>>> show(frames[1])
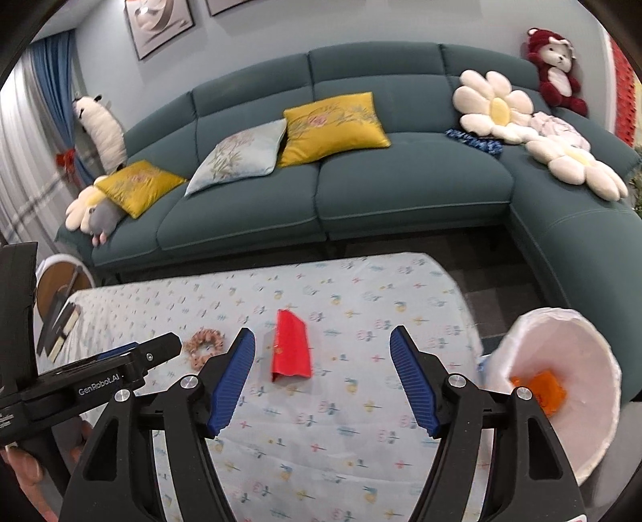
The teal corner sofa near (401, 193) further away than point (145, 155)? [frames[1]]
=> nope
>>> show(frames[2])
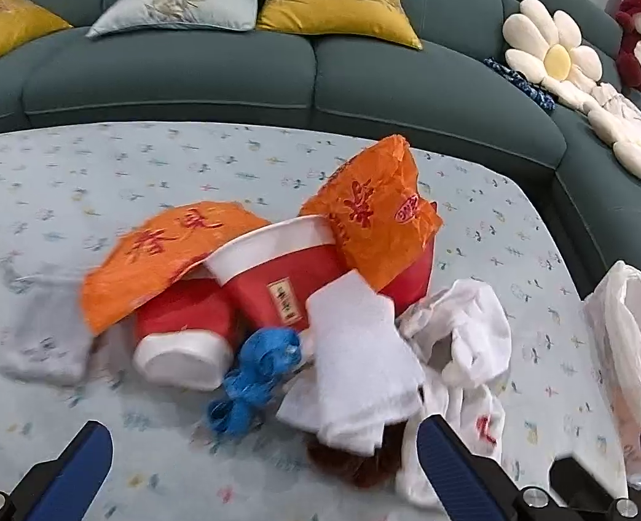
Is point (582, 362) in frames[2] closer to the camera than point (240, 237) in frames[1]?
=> yep
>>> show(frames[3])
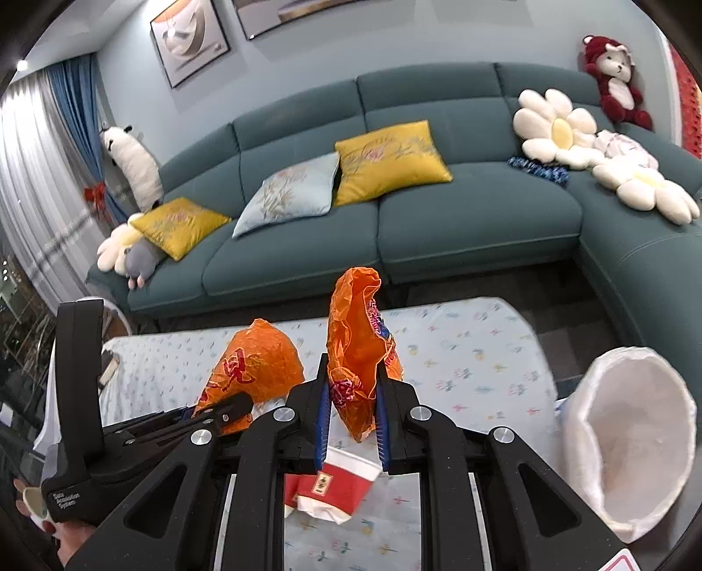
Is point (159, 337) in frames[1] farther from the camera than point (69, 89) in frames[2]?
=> nope
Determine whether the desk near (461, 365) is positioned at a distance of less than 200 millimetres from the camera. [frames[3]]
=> nope
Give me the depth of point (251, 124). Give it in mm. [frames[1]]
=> 1102
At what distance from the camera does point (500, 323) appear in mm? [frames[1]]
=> 699
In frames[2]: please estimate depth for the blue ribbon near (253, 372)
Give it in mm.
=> 200
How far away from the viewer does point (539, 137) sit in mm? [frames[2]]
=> 849
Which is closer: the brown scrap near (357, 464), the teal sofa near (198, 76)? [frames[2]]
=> brown scrap
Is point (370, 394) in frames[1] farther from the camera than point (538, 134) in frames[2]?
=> nope
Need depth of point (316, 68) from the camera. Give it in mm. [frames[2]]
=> 782
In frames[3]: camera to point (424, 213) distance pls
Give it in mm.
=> 774
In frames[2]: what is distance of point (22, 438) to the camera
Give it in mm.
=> 167
